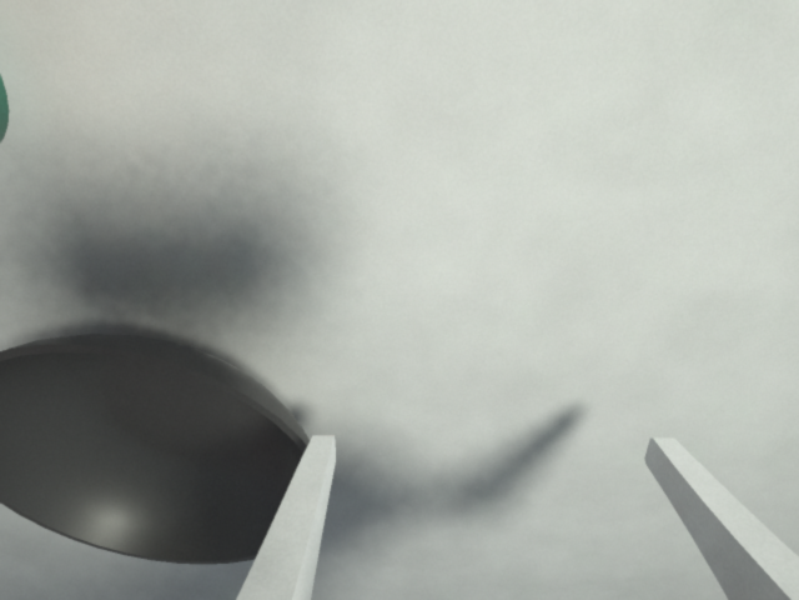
How much left-right adjustment before the fingers are lined up with the surface at 579,496?
Options: 6.0 cm to the left | 6.0 cm to the right
6.0 cm to the right
Work out whether, in its camera frame, the gripper shifts up or down to point straight at the surface at 136,86.
Options: up | down
up
Determine if the surface at 383,185 is positioned left of the end effector.
Options: No | Yes
Yes
What lateral offset do the fingertips have to make up to be aligned with the bowl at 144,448?
Options: 14.5 cm to the left | 14.5 cm to the right
14.5 cm to the left
